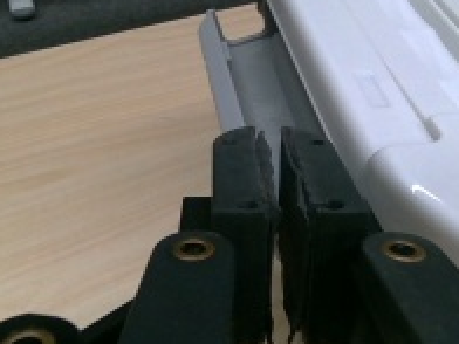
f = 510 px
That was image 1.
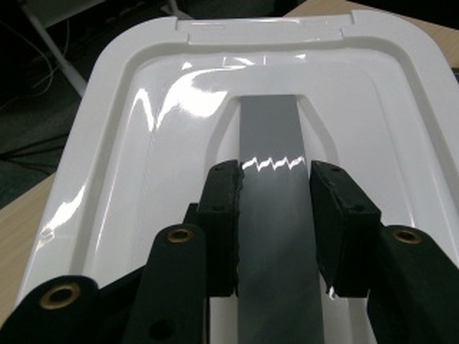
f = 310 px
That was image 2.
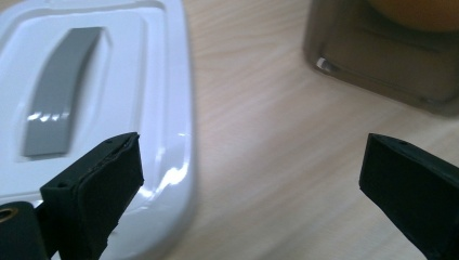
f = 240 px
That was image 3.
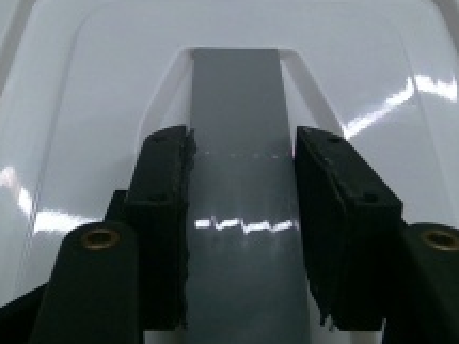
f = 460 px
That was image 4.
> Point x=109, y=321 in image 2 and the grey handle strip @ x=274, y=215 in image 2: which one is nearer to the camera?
Pretty sure it's point x=109, y=321 in image 2.
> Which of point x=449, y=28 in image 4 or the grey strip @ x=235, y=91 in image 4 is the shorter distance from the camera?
The grey strip @ x=235, y=91 in image 4 sits closer.
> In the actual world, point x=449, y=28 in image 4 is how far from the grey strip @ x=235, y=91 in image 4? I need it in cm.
It's about 8.9 cm.
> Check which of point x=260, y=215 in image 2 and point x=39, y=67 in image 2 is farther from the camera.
Point x=39, y=67 in image 2 is deeper.
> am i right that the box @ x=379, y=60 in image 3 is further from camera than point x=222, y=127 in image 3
yes
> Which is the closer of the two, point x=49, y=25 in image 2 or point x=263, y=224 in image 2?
Going with point x=263, y=224 in image 2.
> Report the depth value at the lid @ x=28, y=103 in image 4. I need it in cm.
That's 13.1 cm.
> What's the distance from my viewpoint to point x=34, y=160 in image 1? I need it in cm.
It's 26.3 cm away.
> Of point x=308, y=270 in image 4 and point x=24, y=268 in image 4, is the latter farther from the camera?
yes
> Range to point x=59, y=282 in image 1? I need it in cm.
Point x=59, y=282 in image 1 sits about 21.7 cm away.
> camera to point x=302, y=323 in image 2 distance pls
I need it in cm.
The depth is 8.0 cm.
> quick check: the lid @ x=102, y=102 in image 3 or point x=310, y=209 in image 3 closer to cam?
Point x=310, y=209 in image 3 is closest.
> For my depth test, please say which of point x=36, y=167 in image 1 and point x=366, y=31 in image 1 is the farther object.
Point x=36, y=167 in image 1 is further away.
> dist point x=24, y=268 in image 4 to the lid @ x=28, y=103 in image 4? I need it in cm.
roughly 4.9 cm
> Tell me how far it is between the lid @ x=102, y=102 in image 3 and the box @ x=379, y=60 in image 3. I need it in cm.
approx 21.9 cm
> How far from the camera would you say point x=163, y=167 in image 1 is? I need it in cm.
About 26.6 cm from the camera.
